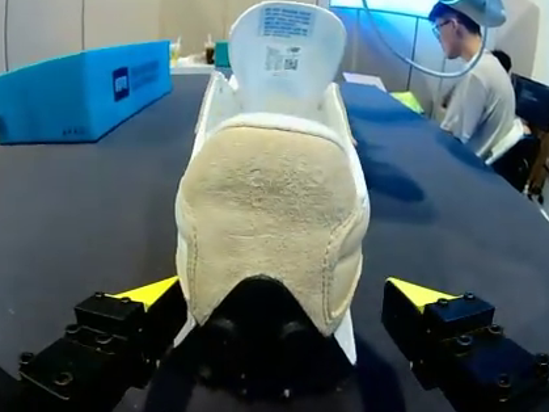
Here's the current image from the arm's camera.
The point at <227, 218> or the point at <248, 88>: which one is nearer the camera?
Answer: point at <227, 218>
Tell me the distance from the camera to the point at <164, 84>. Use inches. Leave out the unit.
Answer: 23.5
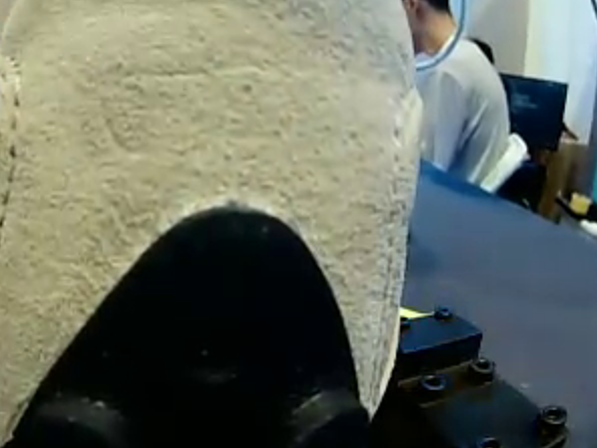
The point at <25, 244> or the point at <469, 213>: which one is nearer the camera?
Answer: point at <25, 244>
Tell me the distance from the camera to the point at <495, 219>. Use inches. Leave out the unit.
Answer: 14.0
